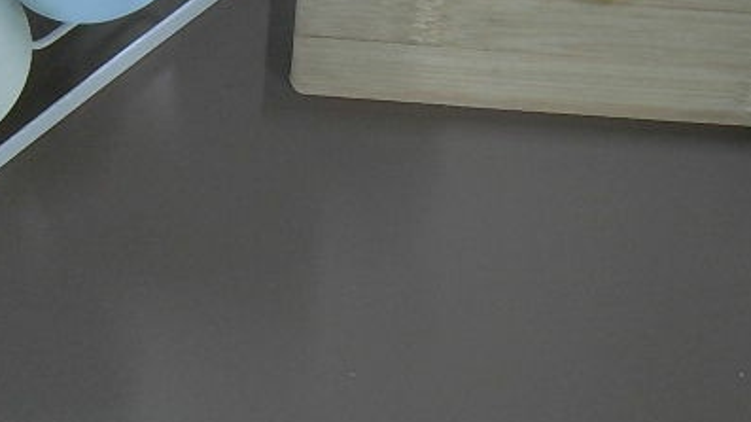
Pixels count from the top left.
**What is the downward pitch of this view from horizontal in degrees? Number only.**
85

